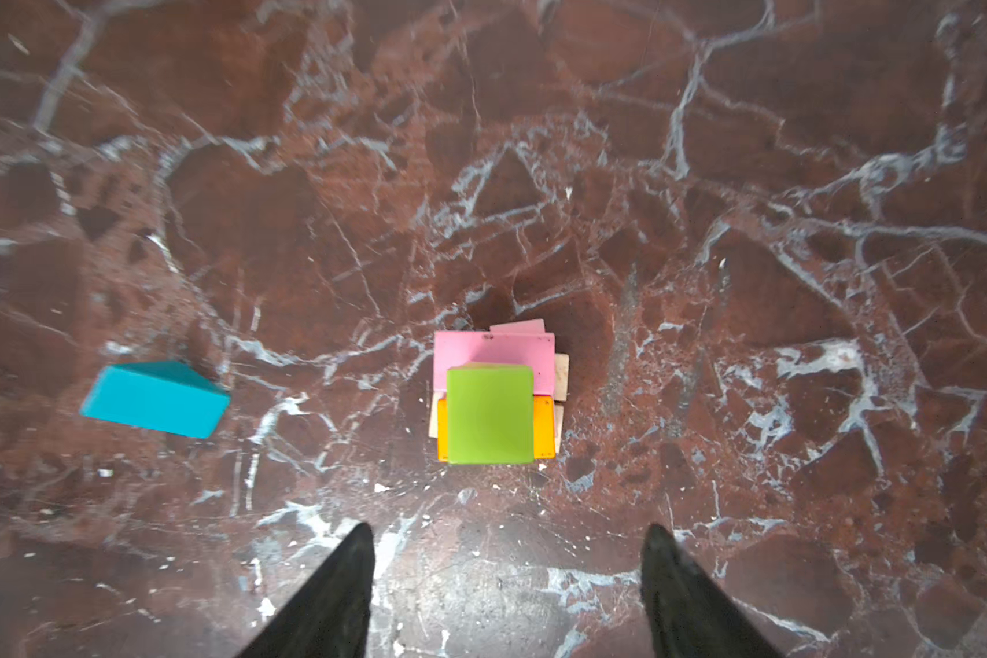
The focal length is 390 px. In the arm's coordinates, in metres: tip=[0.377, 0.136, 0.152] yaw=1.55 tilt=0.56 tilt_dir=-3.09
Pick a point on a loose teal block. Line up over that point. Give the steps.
Loose teal block: at (154, 397)
Where the gripper would land: (512, 429)
Gap right in the image ≈ -0.200 m
Gap up in the image ≈ 0.021 m
Image right, in the arm's axes = (cos(yaw), sin(yaw)) = (cos(1.55), sin(1.55)) = (0.021, 1.000)
Image up, in the arm's axes = (-sin(yaw), cos(yaw)) = (-1.000, 0.021)
Move = gap right * image right + gap up * image up = -0.200 * (0.021, 1.000) + 0.021 * (-1.000, 0.021) = (-0.025, -0.200) m
Goal = tip + move = (0.377, 0.136) + (-0.025, -0.200) = (0.352, -0.064) m
Distance to move = sqrt((-0.025)^2 + (-0.200)^2) = 0.202 m
Lined up already (within 0.02 m)? 0.202 >= 0.02, so no
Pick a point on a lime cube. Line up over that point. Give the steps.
Lime cube: at (490, 415)
Where the gripper would land: (512, 429)
Gap right in the image ≈ -0.005 m
Gap up in the image ≈ 0.021 m
Image right, in the arm's axes = (cos(yaw), sin(yaw)) = (cos(1.55), sin(1.55)) = (0.021, 1.000)
Image up, in the arm's axes = (-sin(yaw), cos(yaw)) = (-1.000, 0.021)
Move = gap right * image right + gap up * image up = -0.005 * (0.021, 1.000) + 0.021 * (-1.000, 0.021) = (-0.021, -0.005) m
Goal = tip + move = (0.377, 0.136) + (-0.021, -0.005) = (0.356, 0.131) m
Distance to move = sqrt((-0.021)^2 + (-0.005)^2) = 0.022 m
Lined up already (within 0.02 m)? 0.022 >= 0.02, so no
